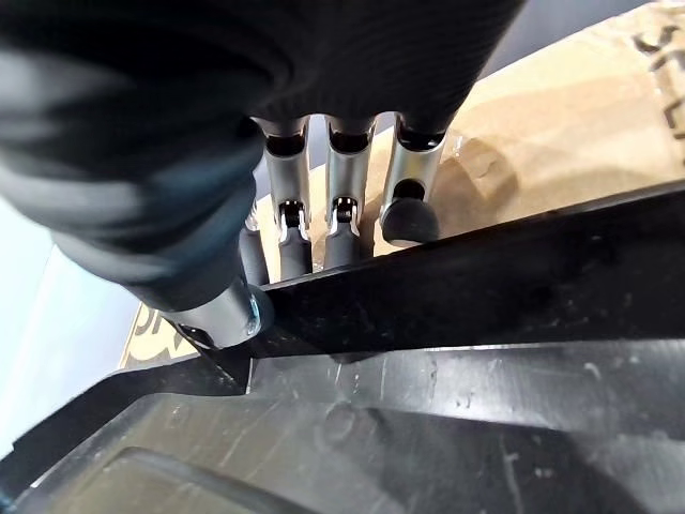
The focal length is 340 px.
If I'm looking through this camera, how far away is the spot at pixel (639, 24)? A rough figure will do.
Approximately 11 centimeters.
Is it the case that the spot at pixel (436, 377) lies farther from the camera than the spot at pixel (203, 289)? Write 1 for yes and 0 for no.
1
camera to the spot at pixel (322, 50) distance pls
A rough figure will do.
Approximately 6 centimeters.
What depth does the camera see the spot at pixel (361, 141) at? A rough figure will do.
Approximately 12 centimeters.
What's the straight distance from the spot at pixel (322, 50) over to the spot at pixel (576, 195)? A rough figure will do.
Approximately 10 centimeters.
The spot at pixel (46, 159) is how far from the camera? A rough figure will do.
Approximately 4 centimeters.
